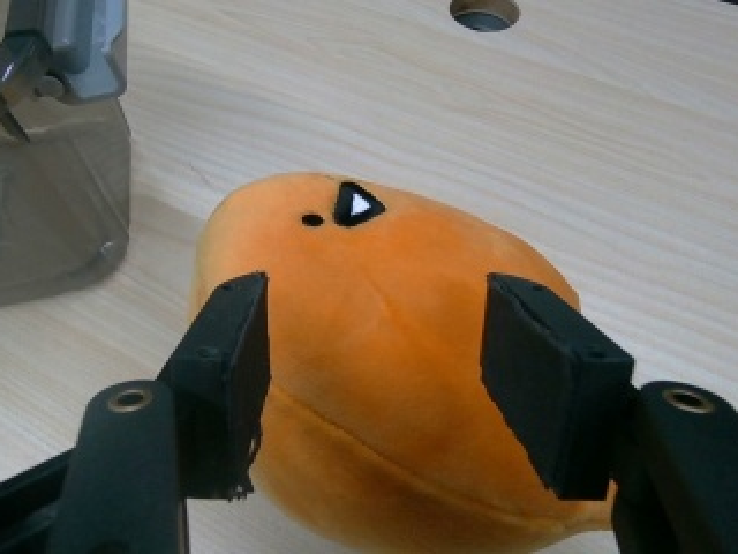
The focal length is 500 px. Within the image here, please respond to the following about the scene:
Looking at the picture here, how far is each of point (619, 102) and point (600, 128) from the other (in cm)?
2.7

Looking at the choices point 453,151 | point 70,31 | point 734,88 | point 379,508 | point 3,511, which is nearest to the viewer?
point 3,511

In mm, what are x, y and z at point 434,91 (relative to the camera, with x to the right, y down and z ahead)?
(41, -119, 323)

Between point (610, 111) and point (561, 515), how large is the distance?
28.7 centimetres

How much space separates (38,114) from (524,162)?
243 millimetres

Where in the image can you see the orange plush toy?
(388, 301)

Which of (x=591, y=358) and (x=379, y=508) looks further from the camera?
(x=379, y=508)

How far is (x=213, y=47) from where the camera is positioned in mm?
339

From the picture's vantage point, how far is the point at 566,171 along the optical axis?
294 mm

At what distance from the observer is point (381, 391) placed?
0.108 meters

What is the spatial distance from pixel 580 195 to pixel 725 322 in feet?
0.305

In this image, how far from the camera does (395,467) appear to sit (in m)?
0.097

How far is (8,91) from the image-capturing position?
13.7cm

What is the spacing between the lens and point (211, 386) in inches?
2.71

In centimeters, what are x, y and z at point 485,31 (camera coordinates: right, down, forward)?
(8.2, -17.5, 36.3)

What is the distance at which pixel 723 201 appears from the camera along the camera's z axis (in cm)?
28.8

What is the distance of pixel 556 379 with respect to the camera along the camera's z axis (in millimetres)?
77

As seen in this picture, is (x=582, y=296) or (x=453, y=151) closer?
(x=582, y=296)
